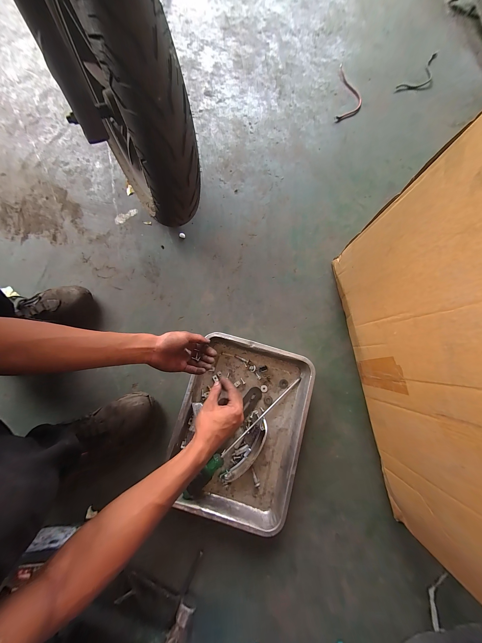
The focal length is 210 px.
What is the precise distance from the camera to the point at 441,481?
1.091ft

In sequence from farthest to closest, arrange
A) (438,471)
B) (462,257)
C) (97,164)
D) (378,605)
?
1. (97,164)
2. (378,605)
3. (438,471)
4. (462,257)

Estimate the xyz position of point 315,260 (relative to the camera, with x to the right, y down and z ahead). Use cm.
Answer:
(22.1, -18.3, 61.8)

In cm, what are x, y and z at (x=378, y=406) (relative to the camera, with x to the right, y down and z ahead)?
(30.9, 19.1, 46.7)

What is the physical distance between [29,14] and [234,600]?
1060 mm

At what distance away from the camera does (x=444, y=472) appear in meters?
0.325

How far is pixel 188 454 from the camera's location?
13.76 inches

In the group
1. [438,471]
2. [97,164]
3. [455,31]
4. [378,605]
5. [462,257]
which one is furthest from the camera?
[455,31]

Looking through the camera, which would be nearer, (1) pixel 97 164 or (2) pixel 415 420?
(2) pixel 415 420

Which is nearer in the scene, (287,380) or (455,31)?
(287,380)

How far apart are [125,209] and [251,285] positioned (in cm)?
44.2

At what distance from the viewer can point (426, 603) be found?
0.459m

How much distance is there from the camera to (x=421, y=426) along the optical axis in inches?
14.08

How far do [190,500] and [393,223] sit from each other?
70.0cm

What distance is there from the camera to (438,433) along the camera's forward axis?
0.326 m

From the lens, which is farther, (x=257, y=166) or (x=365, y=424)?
(x=257, y=166)

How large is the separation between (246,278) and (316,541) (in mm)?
667

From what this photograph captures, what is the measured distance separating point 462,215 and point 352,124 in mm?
706

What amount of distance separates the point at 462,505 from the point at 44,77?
145.0 cm

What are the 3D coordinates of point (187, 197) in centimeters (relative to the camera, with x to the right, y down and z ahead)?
(-10.1, -23.3, 39.2)

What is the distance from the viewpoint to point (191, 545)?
1.539ft

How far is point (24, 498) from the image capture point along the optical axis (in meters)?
0.181

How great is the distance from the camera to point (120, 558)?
10.89 inches
